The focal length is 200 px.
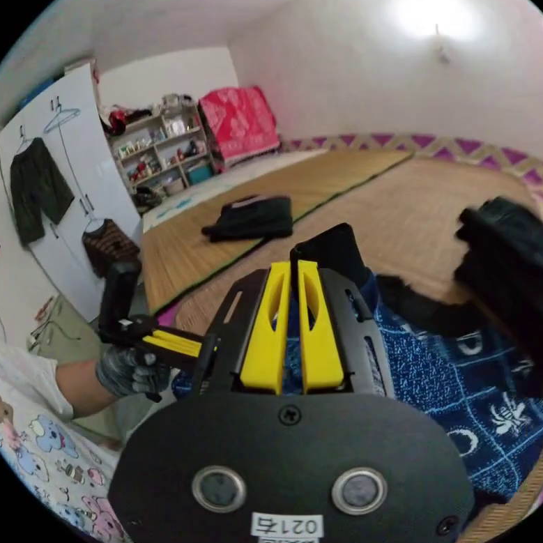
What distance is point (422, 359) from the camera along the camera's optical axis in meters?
0.213

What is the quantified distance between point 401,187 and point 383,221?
0.349 meters

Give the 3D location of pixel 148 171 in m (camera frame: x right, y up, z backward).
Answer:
(-1.511, 1.151, -1.947)

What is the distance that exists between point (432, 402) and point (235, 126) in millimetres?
2808

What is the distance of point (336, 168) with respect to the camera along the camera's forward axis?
1.095 metres

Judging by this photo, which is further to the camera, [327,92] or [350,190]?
[327,92]

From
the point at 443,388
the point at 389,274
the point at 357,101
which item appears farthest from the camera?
the point at 357,101

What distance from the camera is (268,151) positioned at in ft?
7.777

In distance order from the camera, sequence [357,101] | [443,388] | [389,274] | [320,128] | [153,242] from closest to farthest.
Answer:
[443,388] → [389,274] → [153,242] → [357,101] → [320,128]

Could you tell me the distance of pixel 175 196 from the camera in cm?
200.1

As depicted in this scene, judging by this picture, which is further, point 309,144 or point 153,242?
point 309,144

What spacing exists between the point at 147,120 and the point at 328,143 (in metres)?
2.181

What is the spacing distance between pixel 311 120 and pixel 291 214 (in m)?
1.937

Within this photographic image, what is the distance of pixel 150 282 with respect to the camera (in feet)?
2.022

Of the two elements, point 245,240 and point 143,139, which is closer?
point 245,240

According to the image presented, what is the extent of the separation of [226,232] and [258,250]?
0.164 m

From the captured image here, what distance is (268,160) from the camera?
6.866ft

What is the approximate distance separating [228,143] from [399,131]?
1.900m

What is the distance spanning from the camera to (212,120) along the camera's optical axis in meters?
1.929

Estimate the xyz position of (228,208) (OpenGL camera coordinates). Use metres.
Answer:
(-0.182, 0.261, -0.792)

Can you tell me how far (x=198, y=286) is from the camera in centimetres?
52.6

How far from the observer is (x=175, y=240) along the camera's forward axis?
0.838 meters

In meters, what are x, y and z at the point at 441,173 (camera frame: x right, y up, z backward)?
(0.927, 0.538, -0.742)
